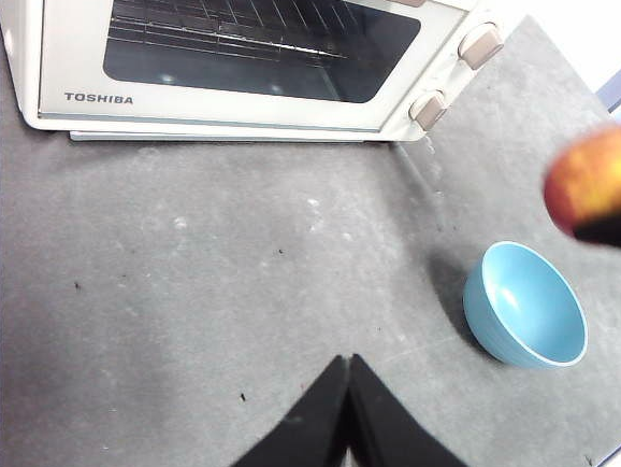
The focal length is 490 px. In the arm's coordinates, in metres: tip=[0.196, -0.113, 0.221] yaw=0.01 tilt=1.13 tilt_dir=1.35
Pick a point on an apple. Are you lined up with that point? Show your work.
Apple: pixel (611, 185)
Going straight down, the gripper lands: below the image
Gap right in the image: about 0.109 m
Gap up in the image: about 0.096 m
Image right, in the arm's axes = (cos(yaw), sin(yaw)) = (cos(0.01), sin(0.01)) = (1.000, 0.010)
Image up, in the arm's axes = (-sin(yaw), cos(yaw)) = (-0.010, 1.000)
Move = gap right * image right + gap up * image up = 0.109 * (1.000, 0.010) + 0.096 * (-0.010, 1.000) = (0.108, 0.097) m
Target = tip + move = (0.196, -0.113) + (0.108, 0.097) = (0.304, -0.016) m
Distance to move = sqrt(0.108^2 + 0.097^2) = 0.145 m
Lined up (within 0.02 m)? 0.145 >= 0.02, so no
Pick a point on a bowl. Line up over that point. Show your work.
Bowl: pixel (525, 306)
Going straight down, the gripper lands: below the image
Gap right in the image: about 0.286 m
Gap up in the image: about 0.221 m
Image right, in the arm's axes = (cos(yaw), sin(yaw)) = (cos(0.01), sin(0.01)) = (1.000, 0.010)
Image up, in the arm's axes = (-sin(yaw), cos(yaw)) = (-0.010, 1.000)
Move = gap right * image right + gap up * image up = 0.286 * (1.000, 0.010) + 0.221 * (-0.010, 1.000) = (0.284, 0.224) m
Target = tip + move = (0.196, -0.113) + (0.284, 0.224) = (0.480, 0.111) m
Distance to move = sqrt(0.284^2 + 0.224^2) = 0.362 m
Lined up before the move (within 0.02 m)? 0.362 >= 0.02, so no
